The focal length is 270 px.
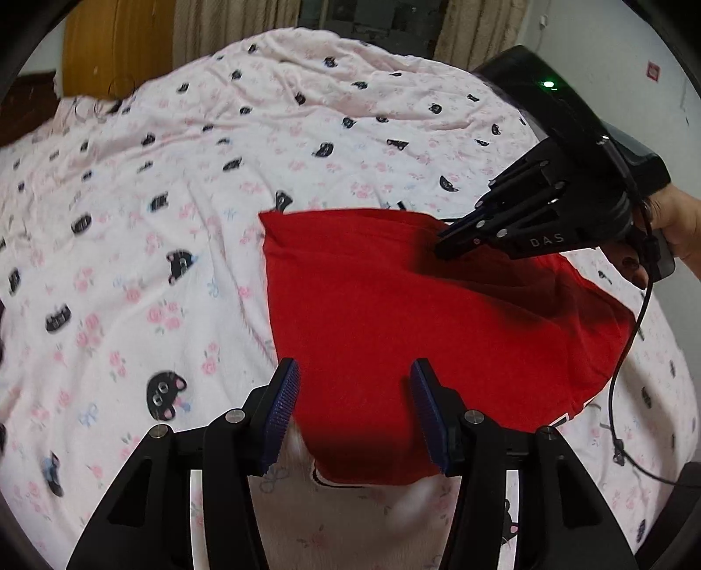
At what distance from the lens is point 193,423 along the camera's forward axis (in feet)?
0.38

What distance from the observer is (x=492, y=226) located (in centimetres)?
14.8

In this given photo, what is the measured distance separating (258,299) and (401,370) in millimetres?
103

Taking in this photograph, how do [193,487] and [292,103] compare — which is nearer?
[193,487]

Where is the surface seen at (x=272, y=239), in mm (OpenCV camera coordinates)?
(-63, -45, 203)

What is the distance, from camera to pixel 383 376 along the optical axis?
13.6 cm

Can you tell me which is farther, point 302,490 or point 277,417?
point 302,490

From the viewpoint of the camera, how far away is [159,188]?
0.818 feet

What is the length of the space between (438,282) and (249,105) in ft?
1.74

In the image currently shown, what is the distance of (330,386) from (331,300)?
0.182ft

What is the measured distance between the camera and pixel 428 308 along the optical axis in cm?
16.3

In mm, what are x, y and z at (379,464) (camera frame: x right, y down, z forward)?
(13, 79, 109)

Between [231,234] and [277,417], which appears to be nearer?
[277,417]

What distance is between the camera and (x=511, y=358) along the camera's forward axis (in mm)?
149

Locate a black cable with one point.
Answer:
[627, 351]

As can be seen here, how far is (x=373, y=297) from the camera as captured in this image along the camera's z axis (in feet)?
0.55

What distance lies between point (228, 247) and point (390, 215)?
0.13 metres

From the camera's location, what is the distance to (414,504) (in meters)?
0.11

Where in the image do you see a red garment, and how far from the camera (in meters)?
(430, 316), 0.161 meters
